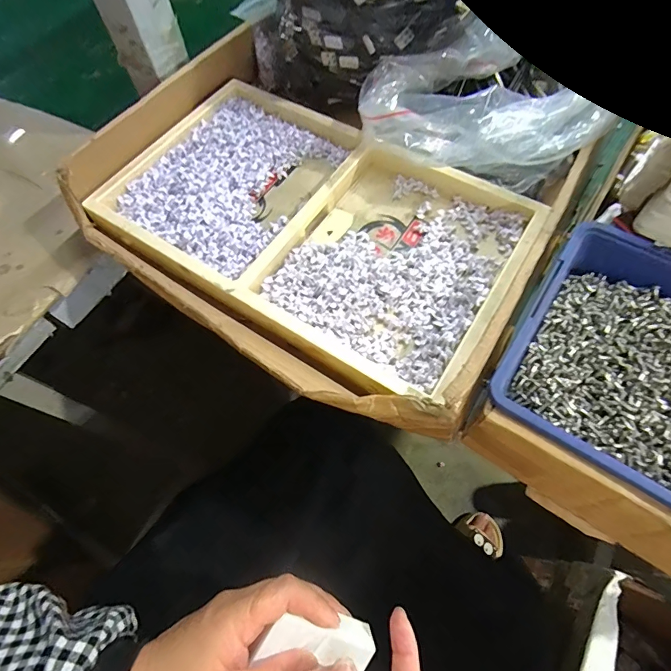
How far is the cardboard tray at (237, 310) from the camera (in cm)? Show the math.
Edges: (59, 167), (514, 321)
Actual size ~ 37.9 cm
Size in pixels = sqrt((514 - 59)**2 + (321 - 167)**2) = 480 px
Focal length ~ 390 px
Distance from the camera = focal length * actual size / size in pixels = 390 * 37.9 / 480 = 30.8 cm
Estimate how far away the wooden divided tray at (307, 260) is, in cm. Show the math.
Edges: (150, 144), (492, 324)
Actual size ~ 31.0 cm
Size in pixels = sqrt((492 - 150)**2 + (324 - 144)**2) = 386 px
Distance from the camera = focal length * actual size / size in pixels = 390 * 31.0 / 386 = 31.3 cm
